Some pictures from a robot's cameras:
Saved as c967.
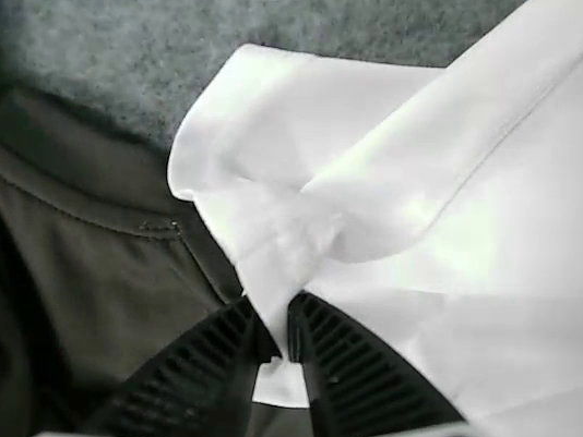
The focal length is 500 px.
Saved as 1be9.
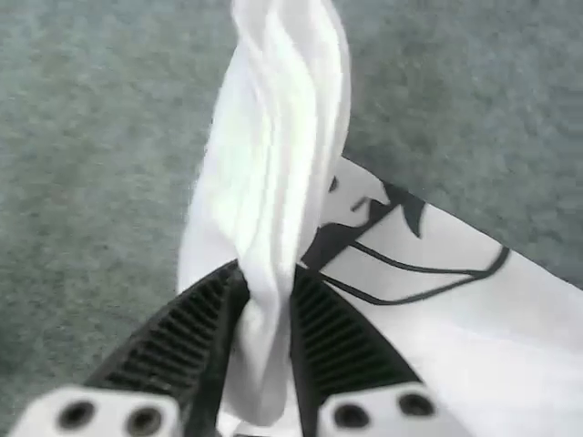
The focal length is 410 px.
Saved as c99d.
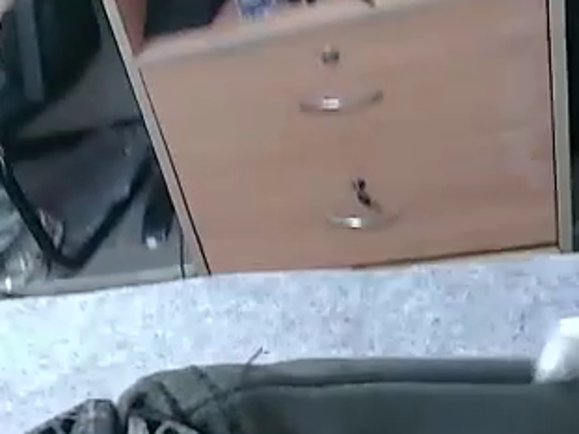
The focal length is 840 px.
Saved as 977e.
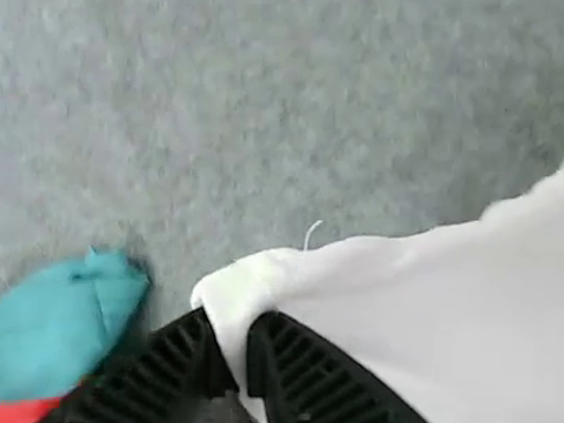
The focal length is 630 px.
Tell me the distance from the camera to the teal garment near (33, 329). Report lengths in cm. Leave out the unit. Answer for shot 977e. 30.6
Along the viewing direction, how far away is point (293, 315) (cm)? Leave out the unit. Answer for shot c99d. 44.2
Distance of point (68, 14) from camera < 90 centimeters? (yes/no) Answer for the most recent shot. Yes.
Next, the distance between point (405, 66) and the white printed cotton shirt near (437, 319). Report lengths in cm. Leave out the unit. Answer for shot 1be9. 12.3
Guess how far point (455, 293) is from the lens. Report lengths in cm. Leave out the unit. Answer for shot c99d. 43.5
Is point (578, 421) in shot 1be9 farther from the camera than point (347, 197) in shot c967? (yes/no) Yes.
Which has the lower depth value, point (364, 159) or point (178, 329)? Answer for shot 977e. point (178, 329)
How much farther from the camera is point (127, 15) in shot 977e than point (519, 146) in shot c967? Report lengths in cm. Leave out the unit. 23.0
